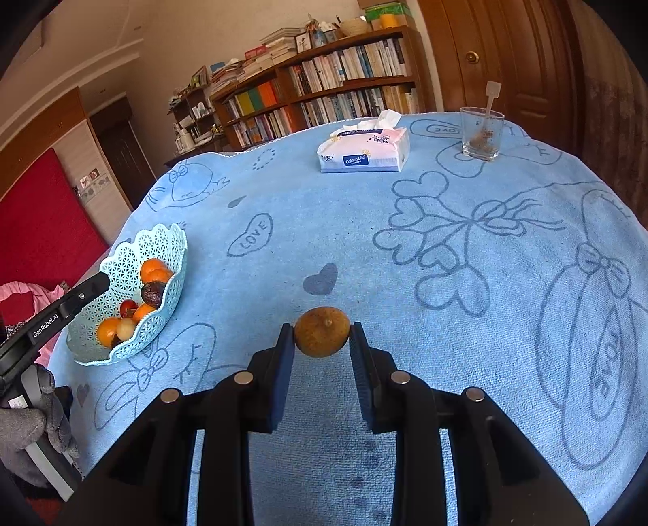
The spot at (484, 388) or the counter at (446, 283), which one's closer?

the spot at (484, 388)

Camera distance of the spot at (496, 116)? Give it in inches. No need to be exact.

11 in

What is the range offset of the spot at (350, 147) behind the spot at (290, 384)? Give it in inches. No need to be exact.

7 in

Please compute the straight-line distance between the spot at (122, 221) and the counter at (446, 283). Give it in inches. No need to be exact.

155 in

